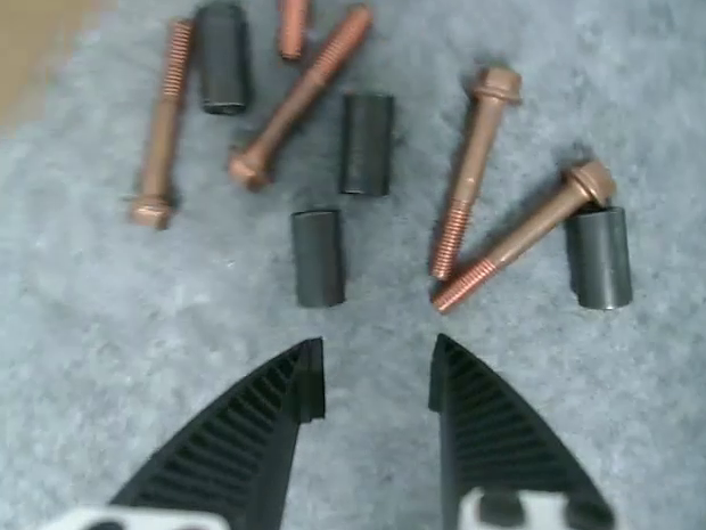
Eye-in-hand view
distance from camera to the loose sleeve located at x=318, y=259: 184 mm
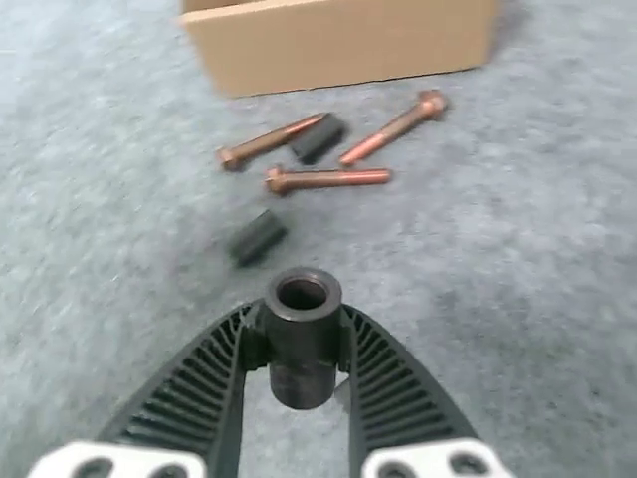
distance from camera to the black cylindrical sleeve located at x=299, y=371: 119 mm
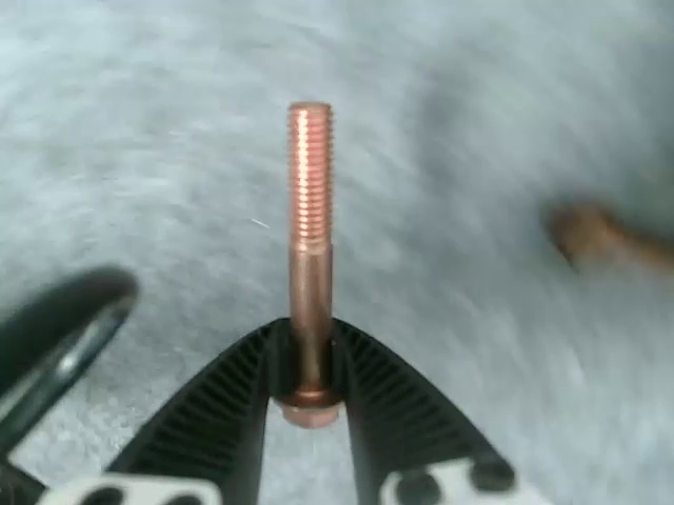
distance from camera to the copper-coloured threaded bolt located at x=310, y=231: 99 mm
